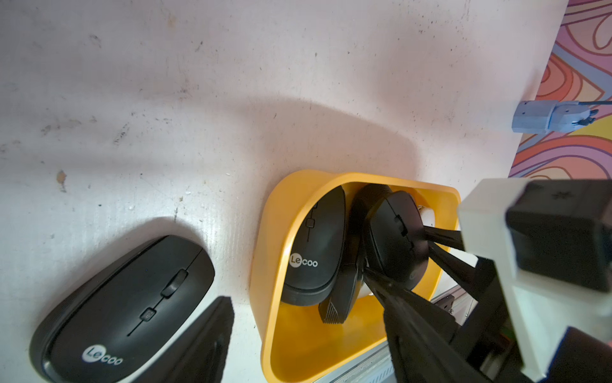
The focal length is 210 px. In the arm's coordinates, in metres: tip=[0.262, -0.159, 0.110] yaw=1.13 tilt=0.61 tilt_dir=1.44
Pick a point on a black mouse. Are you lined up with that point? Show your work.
Black mouse: at (397, 238)
Going straight down, the gripper lands at: (238, 223)
Error right in the picture ≈ 0.123 m
Error up in the picture ≈ -0.023 m
Picture right, in the arm's axes = (cos(yaw), sin(yaw)) = (cos(1.13), sin(1.13)) = (0.427, 0.904)
Picture up, in the arm's axes = (-sin(yaw), cos(yaw)) = (-0.904, 0.427)
Move = error right · picture right + error up · picture up = 0.123 · (0.427, 0.904) + (-0.023) · (-0.904, 0.427) = (0.073, 0.101) m
Target = tip + move = (0.262, -0.159) + (0.073, 0.101) = (0.335, -0.058) m
Distance to move = √(0.073² + 0.101²) = 0.125 m
Lined up (within 0.02 m)? 0.125 ≥ 0.02, so no
